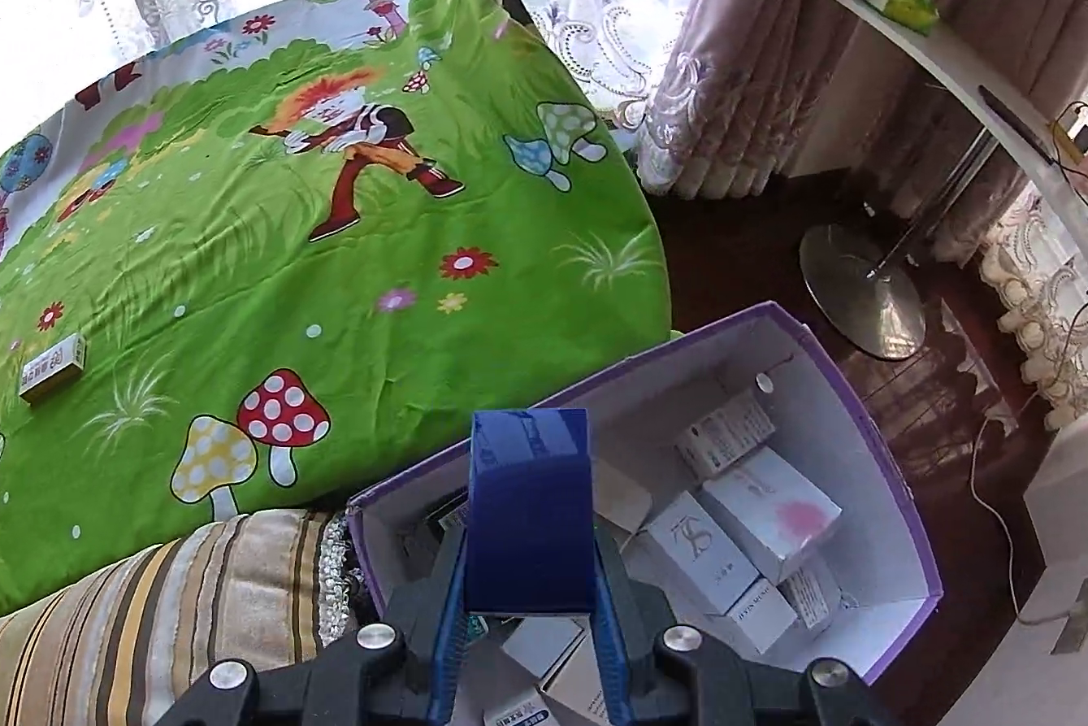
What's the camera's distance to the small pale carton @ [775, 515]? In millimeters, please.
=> 309 mm.
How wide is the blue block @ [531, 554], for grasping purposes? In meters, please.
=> 0.027 m.
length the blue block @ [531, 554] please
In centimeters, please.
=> 4.7 cm.
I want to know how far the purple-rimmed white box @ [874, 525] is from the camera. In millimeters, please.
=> 290 mm.
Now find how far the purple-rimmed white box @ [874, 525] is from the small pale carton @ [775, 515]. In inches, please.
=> 3.3 in.
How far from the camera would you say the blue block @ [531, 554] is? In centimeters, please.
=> 10.6 cm.
